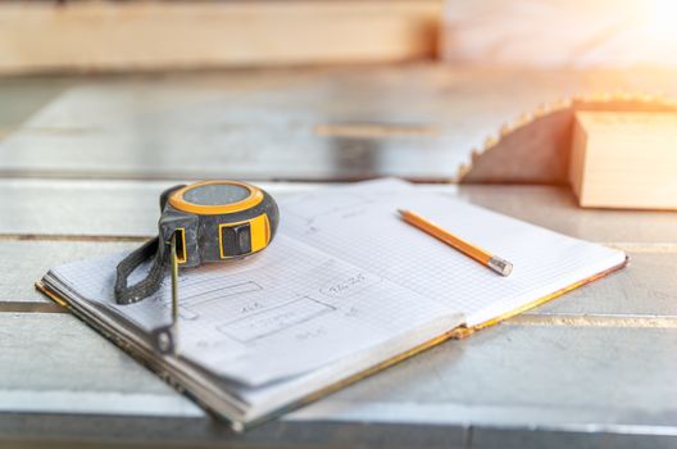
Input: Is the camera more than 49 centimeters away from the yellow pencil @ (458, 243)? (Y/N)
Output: Y
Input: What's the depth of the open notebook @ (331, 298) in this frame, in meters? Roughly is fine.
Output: 0.55 meters, roughly.
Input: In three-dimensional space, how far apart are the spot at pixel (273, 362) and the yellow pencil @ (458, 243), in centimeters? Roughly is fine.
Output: Around 16 centimeters.
